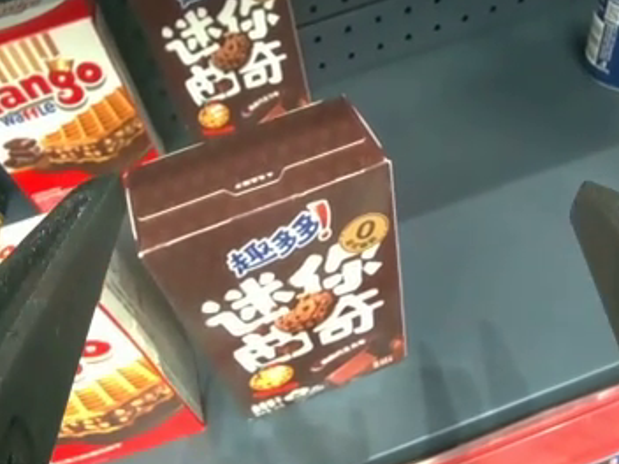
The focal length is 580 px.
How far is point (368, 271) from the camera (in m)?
0.243
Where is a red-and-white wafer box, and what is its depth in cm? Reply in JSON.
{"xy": [23, 64], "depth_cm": 33.8}
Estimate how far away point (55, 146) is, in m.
0.386
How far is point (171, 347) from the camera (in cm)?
28.6
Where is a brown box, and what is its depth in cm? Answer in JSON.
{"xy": [261, 208], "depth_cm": 19.6}
